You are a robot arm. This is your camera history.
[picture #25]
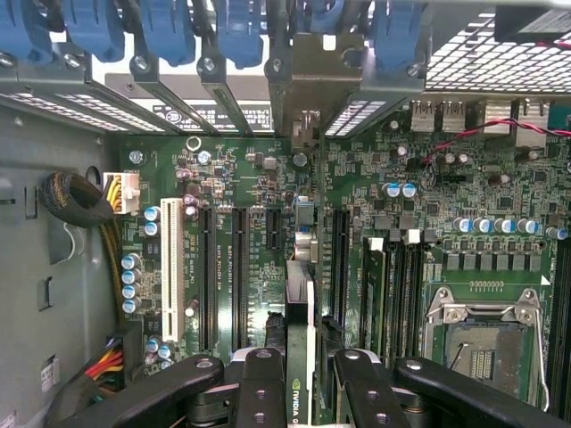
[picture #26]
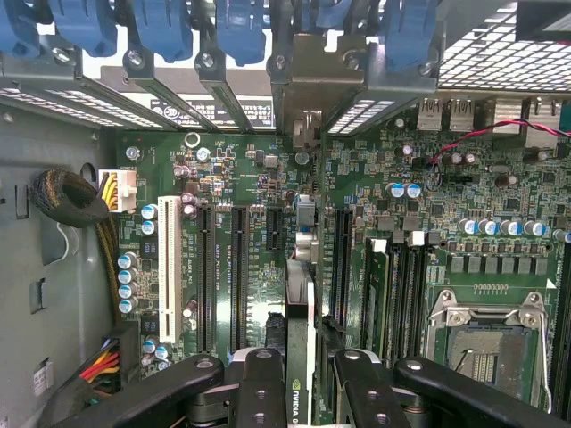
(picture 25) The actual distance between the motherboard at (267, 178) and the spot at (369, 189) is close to 6.4 centimetres.
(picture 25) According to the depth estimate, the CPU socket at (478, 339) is 22.4 centimetres from the camera.
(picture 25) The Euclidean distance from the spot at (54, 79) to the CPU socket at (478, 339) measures 25.7 centimetres.
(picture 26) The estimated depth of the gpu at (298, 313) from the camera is 13.6 centimetres.
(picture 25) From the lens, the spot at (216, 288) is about 22.0 centimetres away.
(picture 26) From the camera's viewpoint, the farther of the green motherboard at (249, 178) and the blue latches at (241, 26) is the green motherboard.
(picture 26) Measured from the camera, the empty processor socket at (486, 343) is 22.0 centimetres away.
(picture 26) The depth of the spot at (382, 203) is 21.1 centimetres.
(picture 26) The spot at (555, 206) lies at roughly 21.2 centimetres from the camera.
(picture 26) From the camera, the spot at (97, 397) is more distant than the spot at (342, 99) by 6.3 centimetres.
